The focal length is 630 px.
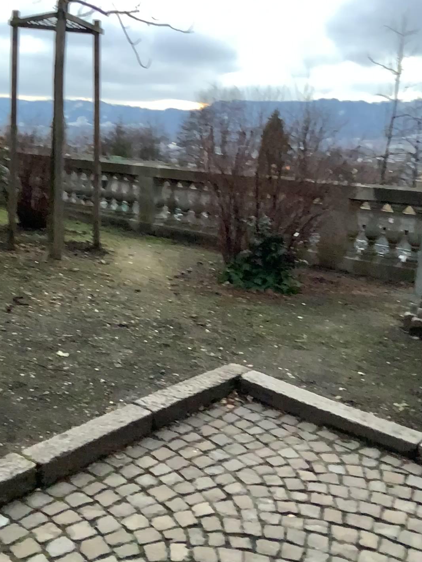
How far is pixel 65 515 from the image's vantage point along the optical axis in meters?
2.42

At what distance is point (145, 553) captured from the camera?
7.34ft

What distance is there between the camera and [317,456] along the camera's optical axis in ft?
9.91

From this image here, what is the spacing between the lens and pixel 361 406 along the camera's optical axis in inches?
135

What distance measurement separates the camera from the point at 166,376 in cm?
360

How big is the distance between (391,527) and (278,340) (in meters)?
1.94

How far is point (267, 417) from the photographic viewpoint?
11.2ft

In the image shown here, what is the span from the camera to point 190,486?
106 inches

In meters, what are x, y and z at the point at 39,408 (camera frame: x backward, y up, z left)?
(-3.05, -0.63, 0.85)

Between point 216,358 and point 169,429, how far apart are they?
846 mm

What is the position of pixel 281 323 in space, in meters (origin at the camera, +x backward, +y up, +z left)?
(-4.70, -0.32, -0.53)

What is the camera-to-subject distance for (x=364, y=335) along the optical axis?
180 inches

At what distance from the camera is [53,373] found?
11.3 feet

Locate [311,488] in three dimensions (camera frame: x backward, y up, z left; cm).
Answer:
(-274, -91, -44)
